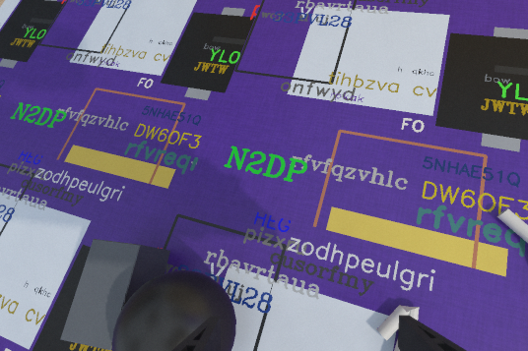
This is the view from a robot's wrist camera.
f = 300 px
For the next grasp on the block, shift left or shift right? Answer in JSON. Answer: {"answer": "left"}
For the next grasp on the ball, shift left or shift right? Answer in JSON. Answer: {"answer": "left"}
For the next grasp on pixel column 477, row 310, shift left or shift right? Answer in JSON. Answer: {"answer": "right"}
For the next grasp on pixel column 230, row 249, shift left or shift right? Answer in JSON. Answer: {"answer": "left"}
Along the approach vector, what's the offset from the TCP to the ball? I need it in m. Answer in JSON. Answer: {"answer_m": 0.025}
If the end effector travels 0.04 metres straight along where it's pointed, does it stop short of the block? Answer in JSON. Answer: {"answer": true}
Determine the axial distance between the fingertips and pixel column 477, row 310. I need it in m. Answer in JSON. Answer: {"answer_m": 0.047}
